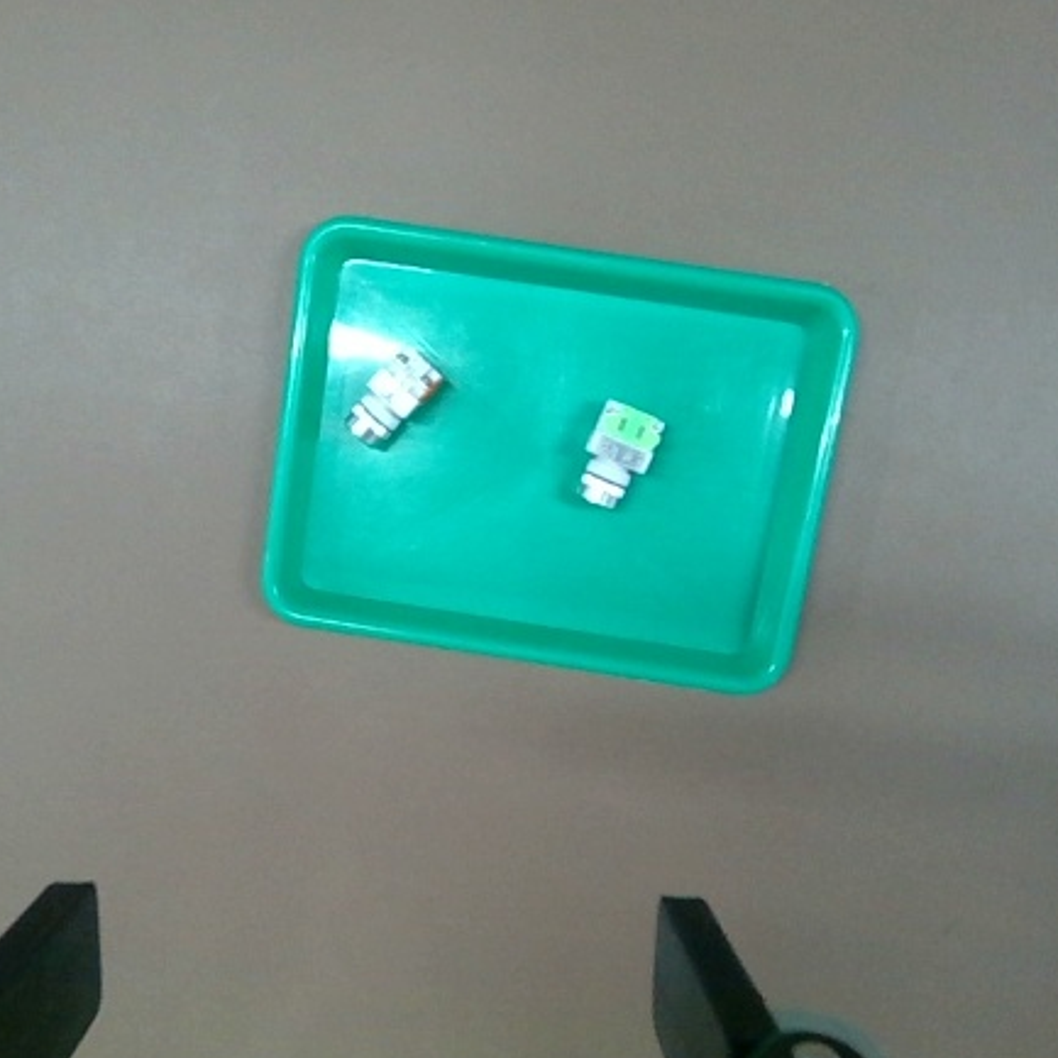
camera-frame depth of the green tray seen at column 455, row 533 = 61.6 centimetres
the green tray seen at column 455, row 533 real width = 33.4 centimetres
